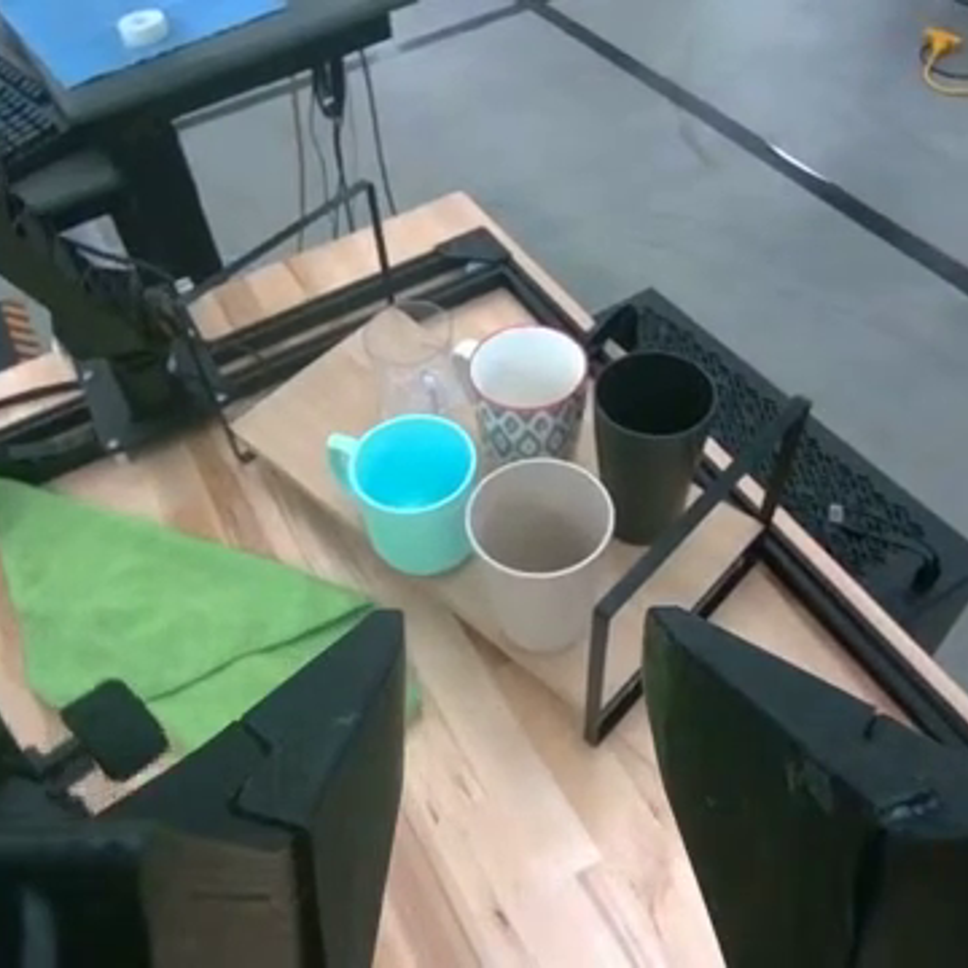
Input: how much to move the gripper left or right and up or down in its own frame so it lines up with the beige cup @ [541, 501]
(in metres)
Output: right 0.052 m, down 0.147 m
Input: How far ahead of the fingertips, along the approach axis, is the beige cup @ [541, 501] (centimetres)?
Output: around 41.8 cm
